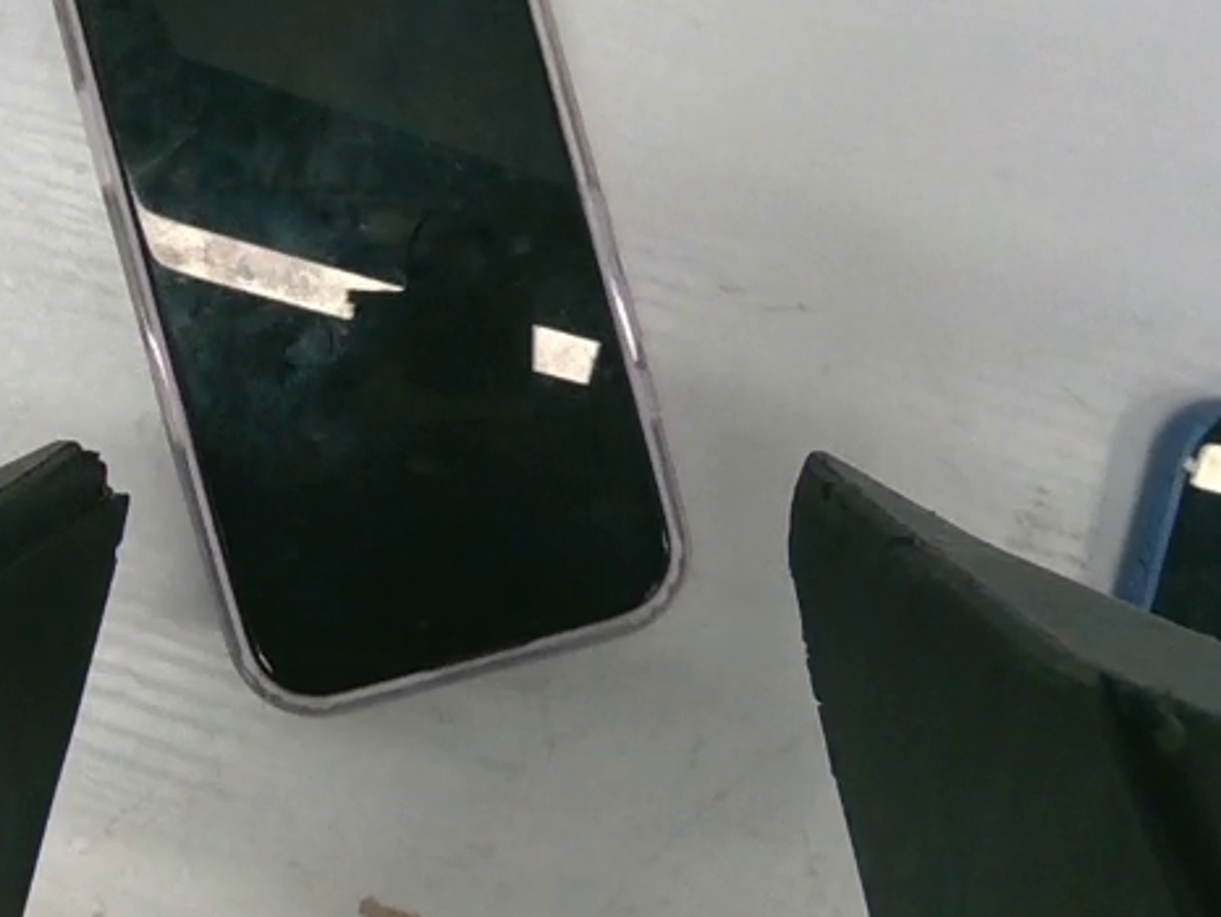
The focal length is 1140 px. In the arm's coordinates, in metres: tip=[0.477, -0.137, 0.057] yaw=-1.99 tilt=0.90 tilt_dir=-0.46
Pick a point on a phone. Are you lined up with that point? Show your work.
Phone: at (383, 307)
Spot straight below the gripper: (439, 448)
Gap right in the image ≈ -0.009 m
Gap up in the image ≈ 0.023 m
Image right, in the arm's axes = (cos(yaw), sin(yaw)) = (cos(-1.99), sin(-1.99)) = (-0.407, -0.913)
Image up, in the arm's axes = (-sin(yaw), cos(yaw)) = (0.913, -0.407)
Move = gap right · image right + gap up · image up = -0.009 · (-0.407, -0.913) + 0.023 · (0.913, -0.407) = (0.025, -0.001) m
New position = tip + move = (0.477, -0.137) + (0.025, -0.001) = (0.502, -0.138) m
Length of the move = √(0.025² + (-0.001)²) = 0.025 m
Lined up (within 0.02 m)? 0.025 ≥ 0.02, so no
